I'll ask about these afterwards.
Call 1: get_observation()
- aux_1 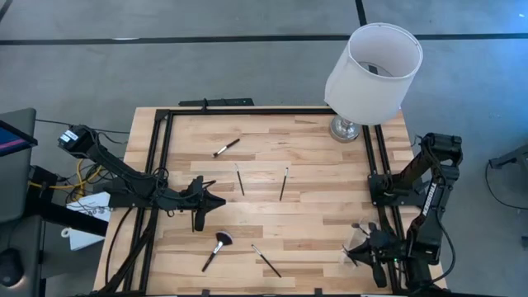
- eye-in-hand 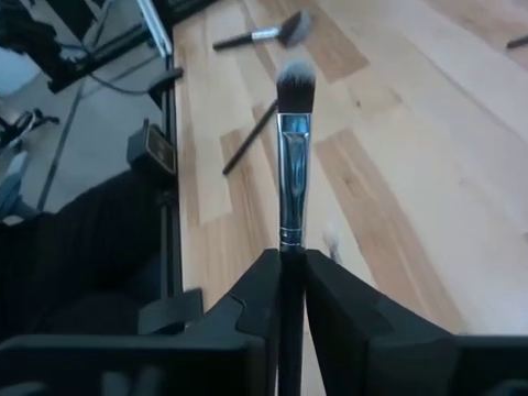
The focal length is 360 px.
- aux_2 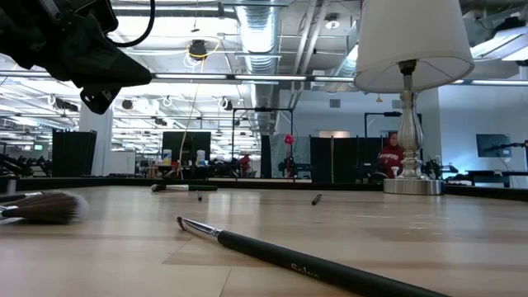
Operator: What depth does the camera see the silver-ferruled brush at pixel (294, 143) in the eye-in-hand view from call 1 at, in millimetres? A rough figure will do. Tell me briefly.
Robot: 96 millimetres, roughly.
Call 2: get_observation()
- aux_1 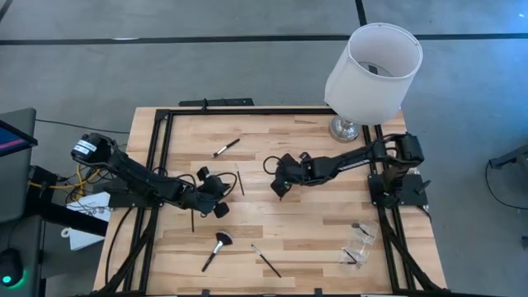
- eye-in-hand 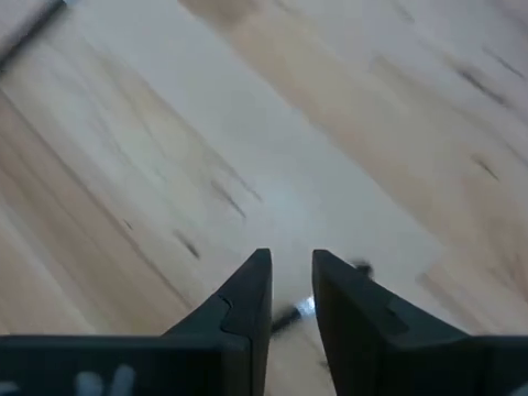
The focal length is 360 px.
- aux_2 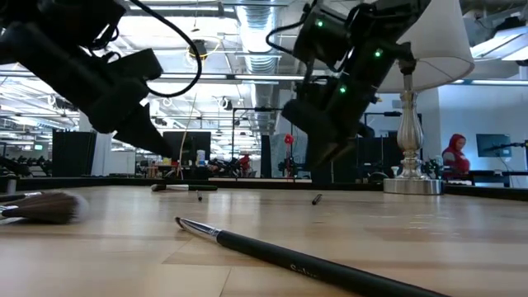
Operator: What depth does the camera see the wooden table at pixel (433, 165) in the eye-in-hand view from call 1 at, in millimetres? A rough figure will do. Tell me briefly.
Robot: Looks like 268 millimetres.
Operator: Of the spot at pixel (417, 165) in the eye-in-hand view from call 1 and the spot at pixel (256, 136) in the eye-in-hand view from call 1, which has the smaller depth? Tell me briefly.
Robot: The spot at pixel (417, 165) in the eye-in-hand view from call 1, I think.
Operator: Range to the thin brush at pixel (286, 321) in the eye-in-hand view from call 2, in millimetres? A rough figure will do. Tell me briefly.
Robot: Depth: 149 millimetres.
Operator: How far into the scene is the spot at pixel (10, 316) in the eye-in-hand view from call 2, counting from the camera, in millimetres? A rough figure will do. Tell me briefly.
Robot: 144 millimetres or so.
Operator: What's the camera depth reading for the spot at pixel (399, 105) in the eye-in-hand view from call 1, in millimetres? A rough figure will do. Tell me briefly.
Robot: Roughly 320 millimetres.
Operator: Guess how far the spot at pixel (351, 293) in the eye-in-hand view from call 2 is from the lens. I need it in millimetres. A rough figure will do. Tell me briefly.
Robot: Somewhere near 76 millimetres.
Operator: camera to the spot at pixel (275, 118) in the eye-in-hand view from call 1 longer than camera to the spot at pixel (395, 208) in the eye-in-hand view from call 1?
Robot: yes
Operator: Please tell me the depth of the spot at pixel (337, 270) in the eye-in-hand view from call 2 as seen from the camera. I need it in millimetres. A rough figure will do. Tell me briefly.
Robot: 90 millimetres.
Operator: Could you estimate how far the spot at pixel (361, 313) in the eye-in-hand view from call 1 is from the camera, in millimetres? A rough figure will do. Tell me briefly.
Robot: Estimated at 67 millimetres.
